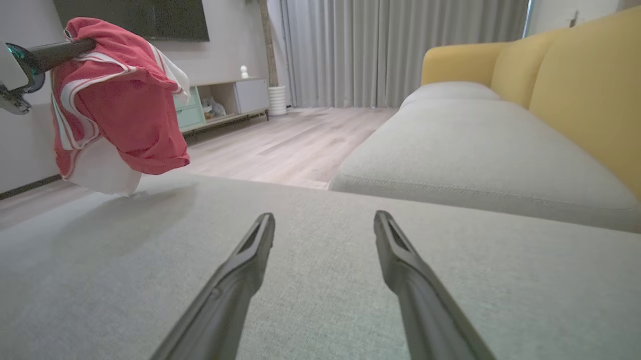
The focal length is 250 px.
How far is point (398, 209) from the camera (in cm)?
31.1
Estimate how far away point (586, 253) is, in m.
0.22
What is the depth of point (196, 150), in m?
2.03
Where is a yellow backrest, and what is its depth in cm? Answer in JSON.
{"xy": [590, 84], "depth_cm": 63.8}
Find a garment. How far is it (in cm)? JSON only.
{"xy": [119, 105], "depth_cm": 30.0}
